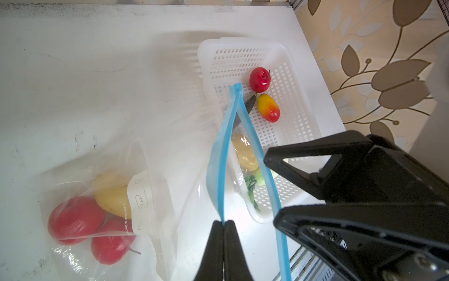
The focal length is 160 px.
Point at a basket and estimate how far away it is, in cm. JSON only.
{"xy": [229, 57], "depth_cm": 36.2}
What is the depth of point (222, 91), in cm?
41.7
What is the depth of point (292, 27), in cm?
62.2
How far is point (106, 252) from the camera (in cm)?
22.7
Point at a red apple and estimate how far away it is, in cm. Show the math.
Pixel: (77, 218)
Edges: (60, 203), (88, 234)
Apparent size = sqrt((88 - 60)^2 + (234 - 203)^2) = 42 px
Actual size ≈ 6.2 cm
Distance from the camera = focal length * actual size / apparent size = 160 * 6.2 / 42 = 23.6 cm
